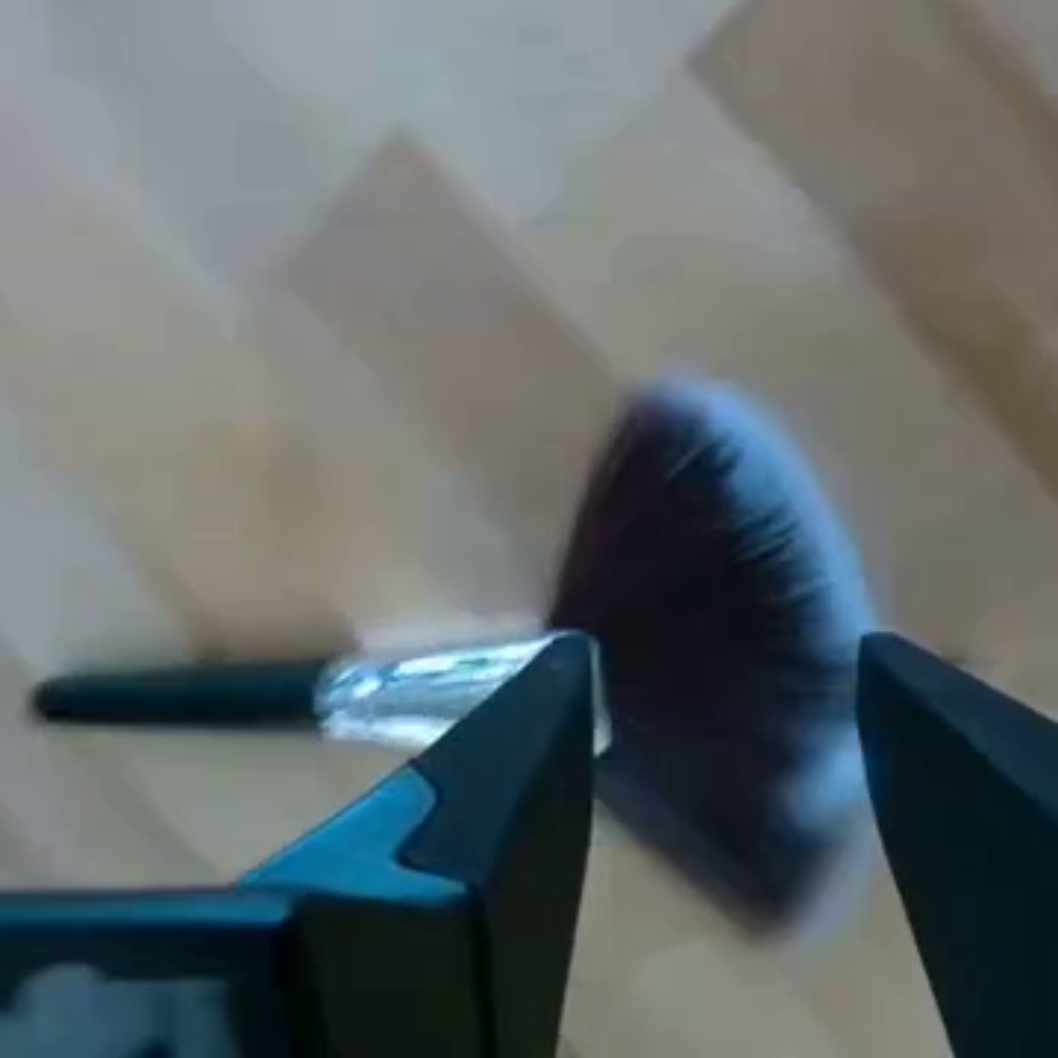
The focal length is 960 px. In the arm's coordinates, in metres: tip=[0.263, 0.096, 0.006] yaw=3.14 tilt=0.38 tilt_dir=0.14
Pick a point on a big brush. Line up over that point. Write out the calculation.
Big brush: at (718, 677)
Going straight down, the gripper lands at: (772, 637)
Gap right in the image ≈ -0.007 m
Gap up in the image ≈ -0.007 m
Image right, in the arm's axes = (cos(yaw), sin(yaw)) = (cos(3.14), sin(3.14)) = (-1.000, 0.002)
Image up, in the arm's axes = (-sin(yaw), cos(yaw)) = (-0.002, -1.000)
Move = gap right × image right + gap up × image up = -0.007 × (-1.000, 0.002) + (-0.007) × (-0.002, -1.000) = (0.007, 0.007) m
Goal = tip + move = (0.263, 0.096) + (0.007, 0.007) = (0.270, 0.103) m
Length of the move = √(0.007² + 0.007²) = 0.010 m
Lined up to begin with (within 0.02 m)? 0.010 < 0.02, so yes
